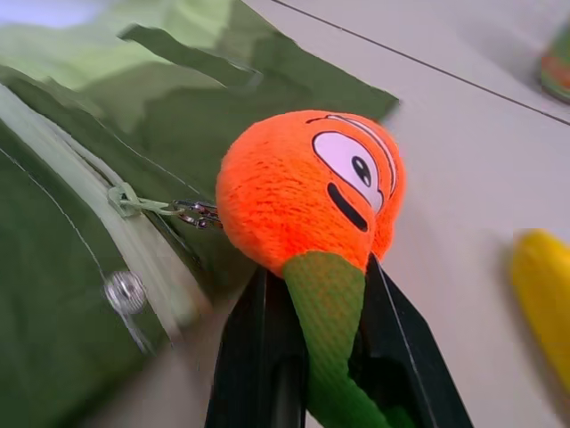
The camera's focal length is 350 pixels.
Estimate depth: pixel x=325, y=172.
78 mm.
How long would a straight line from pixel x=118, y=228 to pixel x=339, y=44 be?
218 mm.
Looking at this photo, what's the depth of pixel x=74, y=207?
128 mm.
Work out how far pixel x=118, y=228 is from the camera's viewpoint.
123 mm.
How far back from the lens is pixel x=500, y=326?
150 mm.
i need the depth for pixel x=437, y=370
58 mm.
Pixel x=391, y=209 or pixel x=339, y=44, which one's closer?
Pixel x=391, y=209.
